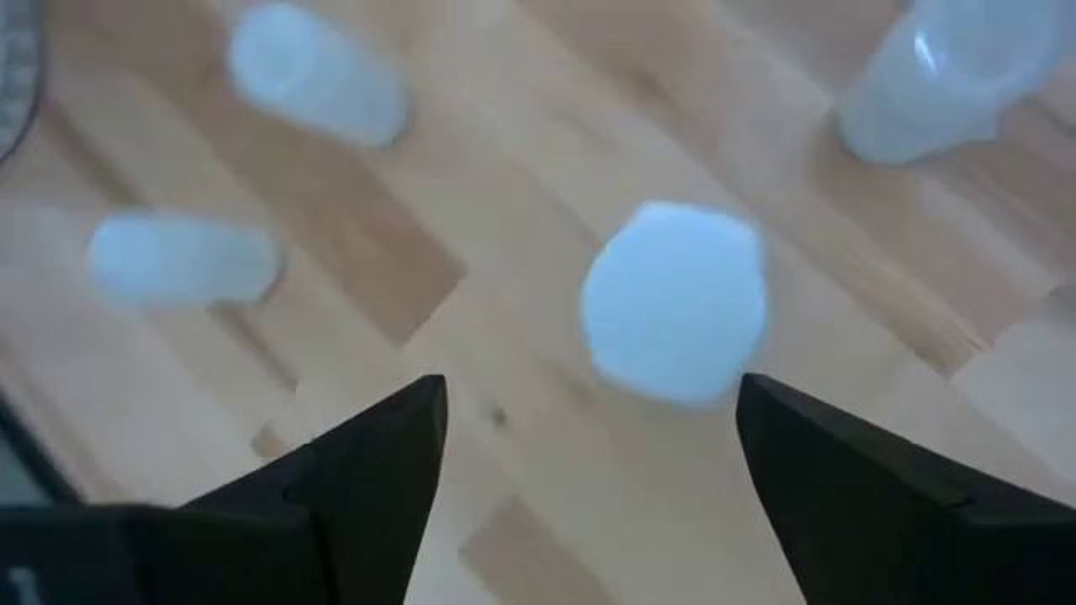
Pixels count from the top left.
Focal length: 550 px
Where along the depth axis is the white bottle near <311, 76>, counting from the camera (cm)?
16.9 centimeters from the camera.
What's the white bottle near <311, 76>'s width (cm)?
Around 3.5 centimeters across.
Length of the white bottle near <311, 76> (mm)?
Around 65 millimeters, longest side.
